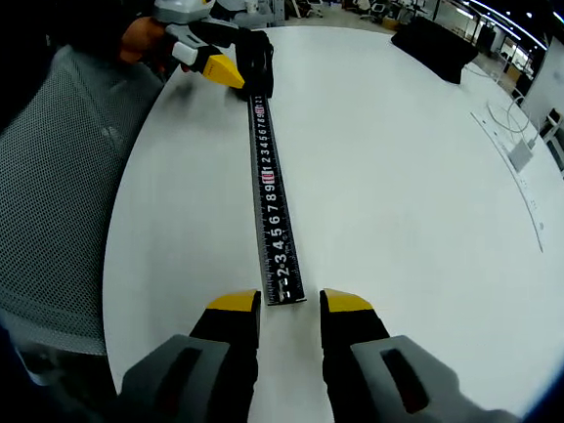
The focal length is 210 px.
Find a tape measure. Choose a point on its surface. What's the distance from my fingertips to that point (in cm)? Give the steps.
Where the fingertips would meet: pixel (289, 289), depth ~ 12.5 cm
Tape measure: pixel (277, 244), depth ~ 14.3 cm
Forward = object depth - fingertip depth = 14.3 - 12.5 = 1.8 cm
Right of the fingertips ~ -0.8 cm
Down from the fingertips ~ -2.6 cm
Total distance = sqrt(forward**2 + right**2 + down**2) = sqrt(1.8**2 + (-0.8)**2 + (-2.6)**2) = 3.3 cm
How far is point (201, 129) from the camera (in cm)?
22.9
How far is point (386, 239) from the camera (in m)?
0.155
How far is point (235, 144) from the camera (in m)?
0.213
